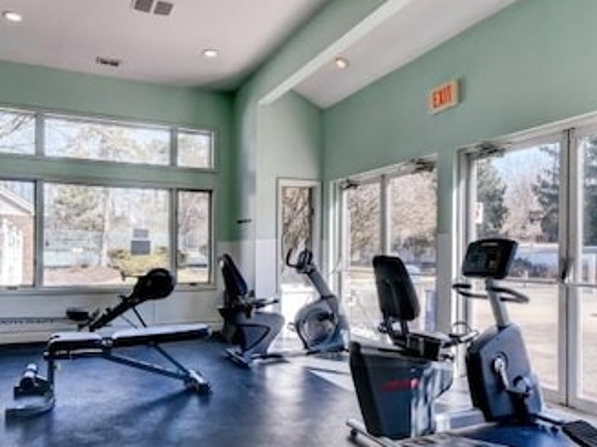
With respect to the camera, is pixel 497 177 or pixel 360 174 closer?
pixel 497 177

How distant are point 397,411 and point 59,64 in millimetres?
5815

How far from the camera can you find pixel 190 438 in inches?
120

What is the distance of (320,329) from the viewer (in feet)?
18.2

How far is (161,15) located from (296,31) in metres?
1.47

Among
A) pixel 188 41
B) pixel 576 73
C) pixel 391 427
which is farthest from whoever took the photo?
pixel 188 41

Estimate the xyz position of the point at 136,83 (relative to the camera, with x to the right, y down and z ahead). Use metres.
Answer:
(-2.30, -1.97, 6.75)

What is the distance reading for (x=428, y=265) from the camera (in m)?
5.25

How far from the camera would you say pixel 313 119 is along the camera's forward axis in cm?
705

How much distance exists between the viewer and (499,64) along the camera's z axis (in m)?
4.49

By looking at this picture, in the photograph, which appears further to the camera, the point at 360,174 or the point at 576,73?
the point at 360,174

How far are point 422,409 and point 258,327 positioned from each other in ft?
8.12

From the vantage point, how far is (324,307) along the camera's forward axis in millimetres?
5503

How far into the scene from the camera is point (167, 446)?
114 inches

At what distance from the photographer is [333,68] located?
20.1ft

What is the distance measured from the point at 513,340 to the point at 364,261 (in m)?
2.94

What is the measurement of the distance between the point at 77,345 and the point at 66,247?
299 centimetres

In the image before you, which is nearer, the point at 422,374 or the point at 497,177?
the point at 422,374

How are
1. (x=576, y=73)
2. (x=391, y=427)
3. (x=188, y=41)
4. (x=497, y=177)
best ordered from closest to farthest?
(x=391, y=427) < (x=576, y=73) < (x=497, y=177) < (x=188, y=41)

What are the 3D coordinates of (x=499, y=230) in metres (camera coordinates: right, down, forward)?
(1.74, 0.08, 4.60)

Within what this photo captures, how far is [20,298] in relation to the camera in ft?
19.3

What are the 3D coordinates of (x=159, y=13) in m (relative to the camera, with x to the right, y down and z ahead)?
(-1.45, -2.16, 5.02)

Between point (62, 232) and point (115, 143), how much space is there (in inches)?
56.6
